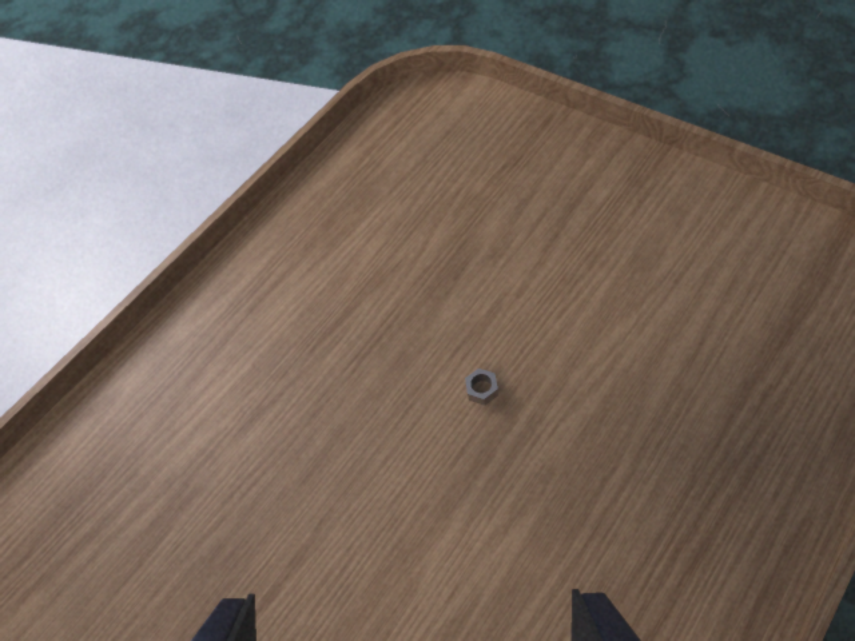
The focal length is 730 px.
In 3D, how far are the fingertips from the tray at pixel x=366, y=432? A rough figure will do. 10cm
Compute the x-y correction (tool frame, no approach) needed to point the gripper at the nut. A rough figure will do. 2cm to the right; 3cm up
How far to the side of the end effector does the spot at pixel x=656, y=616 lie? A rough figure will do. 6cm to the right
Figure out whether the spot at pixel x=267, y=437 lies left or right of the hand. left
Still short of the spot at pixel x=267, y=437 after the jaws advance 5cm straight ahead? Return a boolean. true
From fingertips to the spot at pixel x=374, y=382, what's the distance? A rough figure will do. 11cm
